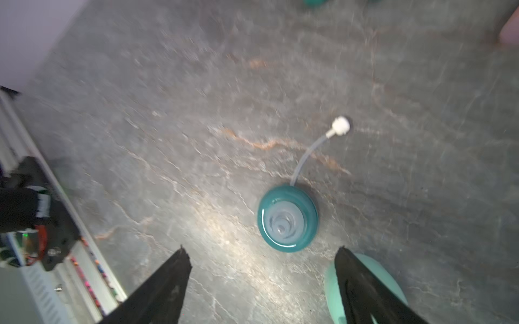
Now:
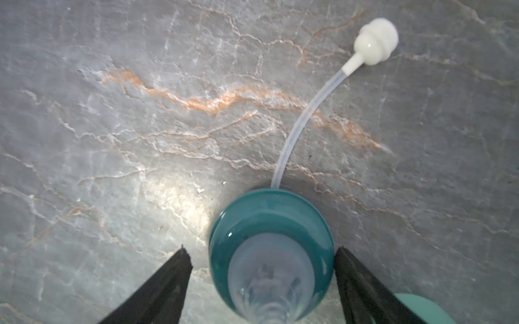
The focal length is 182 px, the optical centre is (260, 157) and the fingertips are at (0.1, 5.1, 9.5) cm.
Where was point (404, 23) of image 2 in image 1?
[356, 115]
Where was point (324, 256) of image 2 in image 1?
[312, 220]
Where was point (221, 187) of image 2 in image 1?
[264, 184]
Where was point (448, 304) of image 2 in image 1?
[386, 263]
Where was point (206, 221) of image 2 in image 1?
[255, 201]
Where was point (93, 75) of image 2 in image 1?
[213, 130]
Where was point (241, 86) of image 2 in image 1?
[278, 138]
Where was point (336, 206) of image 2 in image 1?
[322, 200]
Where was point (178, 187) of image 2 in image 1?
[243, 183]
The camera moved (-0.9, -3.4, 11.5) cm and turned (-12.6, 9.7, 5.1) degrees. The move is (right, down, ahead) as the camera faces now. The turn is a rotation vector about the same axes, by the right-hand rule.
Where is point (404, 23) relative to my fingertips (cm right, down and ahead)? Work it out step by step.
In image 1: (356, 115)
Lens distortion: small
Without the rotation = (356, 115) rotated by (12.6, -9.7, -5.1) degrees = (320, 67)
Disparity in x = 320 - 404 = -84 px
Pixels from centre = 320 - 260 = 60 px
Depth = (focal length * move right - pixels from centre * move ahead) / disparity = (182 * (-0.9) - 60 * 11.5) / (-84) = (-163.8 - 690) / (-84) = -853.8 / (-84) = 10.2 cm
Right of the camera ~ 8.1 cm
Down from the camera ~ -7.0 cm
Offset = (right, down, depth) - fingertips = (8.1, -7.0, 10.2) - (0.1, 5.1, 9.5) = (8.0, -12.1, 0.7) cm
Is that point where the fingertips would close? no
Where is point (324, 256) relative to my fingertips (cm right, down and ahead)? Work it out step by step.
In image 1: (312, 220)
Lens distortion: small
Without the rotation = (312, 220) rotated by (12.6, -9.7, -5.1) degrees = (281, 173)
Disparity in y = 173 - 256 = -83 px
Pixels from centre = 173 - 157 = 16 px
Depth = (focal length * move down - pixels from centre * move ahead) / disparity = (182 * (-3.4) - 16 * 11.5) / (-83) = (-618.8 - 184) / (-83) = -802.8 / (-83) = 9.7 cm
Right of the camera ~ 3.4 cm
Down from the camera ~ 4.9 cm
Offset = (right, down, depth) - fingertips = (3.4, 4.9, 9.7) - (0.1, 5.1, 9.5) = (3.3, -0.2, 0.2) cm
Is that point where the fingertips would close? maybe
